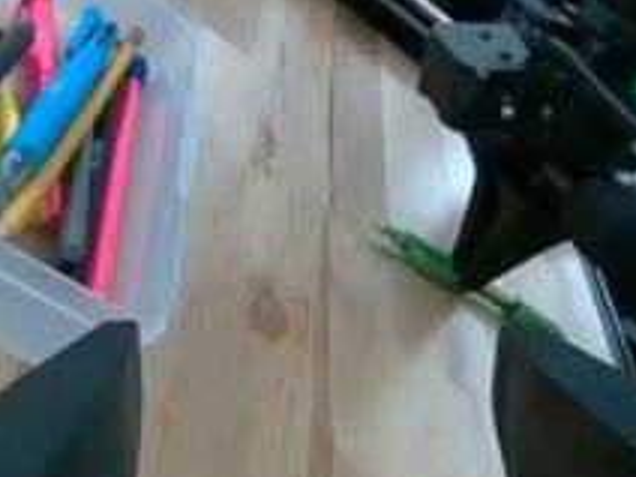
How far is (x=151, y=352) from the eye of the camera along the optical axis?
0.318 metres

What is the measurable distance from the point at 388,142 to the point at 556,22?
162mm

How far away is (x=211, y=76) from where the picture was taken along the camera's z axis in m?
0.488

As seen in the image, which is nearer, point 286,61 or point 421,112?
point 286,61

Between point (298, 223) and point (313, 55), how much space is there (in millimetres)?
197

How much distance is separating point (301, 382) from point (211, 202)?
8.8 cm

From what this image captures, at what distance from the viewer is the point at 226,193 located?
42.2 centimetres

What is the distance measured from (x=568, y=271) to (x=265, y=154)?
27.4cm

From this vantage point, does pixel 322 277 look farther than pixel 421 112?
No

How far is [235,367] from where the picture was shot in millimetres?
344

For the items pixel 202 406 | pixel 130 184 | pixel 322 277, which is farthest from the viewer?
pixel 322 277

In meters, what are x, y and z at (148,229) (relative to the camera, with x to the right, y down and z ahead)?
(-0.058, -0.003, 0.327)

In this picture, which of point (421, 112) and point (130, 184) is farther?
point (421, 112)

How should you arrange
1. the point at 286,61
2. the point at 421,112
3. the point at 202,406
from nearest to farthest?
the point at 202,406, the point at 286,61, the point at 421,112

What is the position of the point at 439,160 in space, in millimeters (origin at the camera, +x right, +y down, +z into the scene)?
(77, -51, 636)

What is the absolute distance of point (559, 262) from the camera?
65.9 cm

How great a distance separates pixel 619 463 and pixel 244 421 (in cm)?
25.5

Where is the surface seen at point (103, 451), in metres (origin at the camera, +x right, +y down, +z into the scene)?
(-0.020, 0.020, 0.089)

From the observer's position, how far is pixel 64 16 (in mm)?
415

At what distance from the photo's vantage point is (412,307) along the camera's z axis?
46.9 centimetres

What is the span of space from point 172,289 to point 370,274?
0.191 meters

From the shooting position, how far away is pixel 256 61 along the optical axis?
0.539 metres

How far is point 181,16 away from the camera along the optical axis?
426 millimetres
